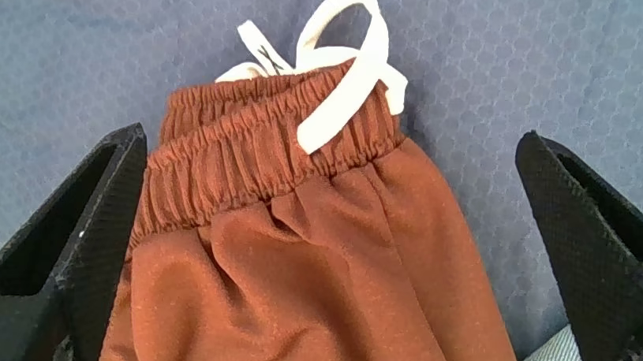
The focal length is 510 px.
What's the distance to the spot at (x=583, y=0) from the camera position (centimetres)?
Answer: That's 22.2 cm.
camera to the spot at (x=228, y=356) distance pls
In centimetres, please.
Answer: Around 19.4 cm.
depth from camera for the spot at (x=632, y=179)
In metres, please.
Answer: Estimated at 0.221 m.
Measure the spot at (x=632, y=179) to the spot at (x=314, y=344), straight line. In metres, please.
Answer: Roughly 0.150 m.
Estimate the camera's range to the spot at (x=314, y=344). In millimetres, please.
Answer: Approximately 192 mm.
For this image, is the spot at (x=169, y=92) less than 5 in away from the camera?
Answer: No.
